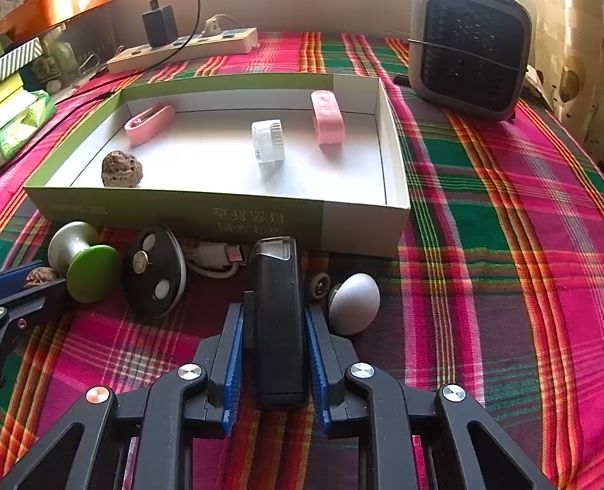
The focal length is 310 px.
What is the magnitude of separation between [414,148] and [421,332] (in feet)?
0.474

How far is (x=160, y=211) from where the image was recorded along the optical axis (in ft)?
0.473

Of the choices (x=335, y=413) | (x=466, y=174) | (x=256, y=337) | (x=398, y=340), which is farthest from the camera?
(x=466, y=174)

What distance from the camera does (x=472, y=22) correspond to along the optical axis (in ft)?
0.585

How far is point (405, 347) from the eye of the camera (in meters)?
0.123

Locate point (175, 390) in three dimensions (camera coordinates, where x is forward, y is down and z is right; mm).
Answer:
(67, 38, -32)

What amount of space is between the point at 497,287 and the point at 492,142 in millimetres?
156

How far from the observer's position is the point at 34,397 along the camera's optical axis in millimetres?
96

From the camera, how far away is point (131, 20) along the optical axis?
44.0 cm

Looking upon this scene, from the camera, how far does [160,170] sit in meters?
0.198

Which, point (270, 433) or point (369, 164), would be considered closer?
point (270, 433)

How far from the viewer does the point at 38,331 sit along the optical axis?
0.392 feet

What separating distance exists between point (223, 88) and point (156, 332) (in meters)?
0.203

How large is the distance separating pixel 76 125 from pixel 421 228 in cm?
37.3

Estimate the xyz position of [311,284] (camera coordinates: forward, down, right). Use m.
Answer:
(0.135, 0.017, 0.004)

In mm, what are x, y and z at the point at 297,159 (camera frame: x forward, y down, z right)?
(199, -58, -2)

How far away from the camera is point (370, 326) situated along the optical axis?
0.425 ft

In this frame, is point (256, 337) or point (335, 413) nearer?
point (335, 413)

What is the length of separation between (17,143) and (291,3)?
0.503 meters

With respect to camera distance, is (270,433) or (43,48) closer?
(270,433)

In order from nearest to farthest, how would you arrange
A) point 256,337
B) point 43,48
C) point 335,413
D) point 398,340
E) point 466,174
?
point 335,413 → point 256,337 → point 398,340 → point 466,174 → point 43,48

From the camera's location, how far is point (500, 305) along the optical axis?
132 millimetres

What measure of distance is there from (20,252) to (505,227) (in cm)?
33.8
